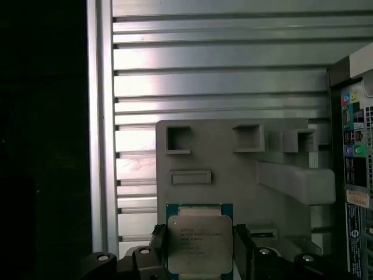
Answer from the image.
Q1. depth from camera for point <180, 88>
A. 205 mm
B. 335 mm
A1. B

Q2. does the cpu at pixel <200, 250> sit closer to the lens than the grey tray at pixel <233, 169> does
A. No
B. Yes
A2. B

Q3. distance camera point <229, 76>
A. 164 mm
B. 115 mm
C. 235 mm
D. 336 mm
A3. D

